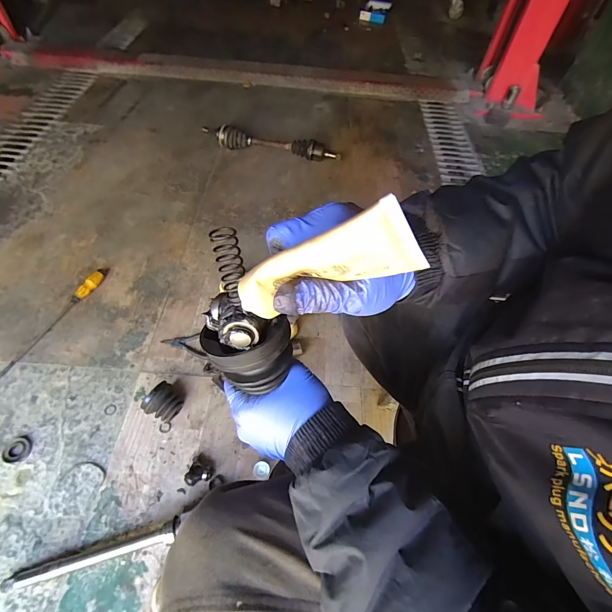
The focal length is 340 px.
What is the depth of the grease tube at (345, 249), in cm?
22.4
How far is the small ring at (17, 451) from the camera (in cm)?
79.7
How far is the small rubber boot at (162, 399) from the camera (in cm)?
83.7
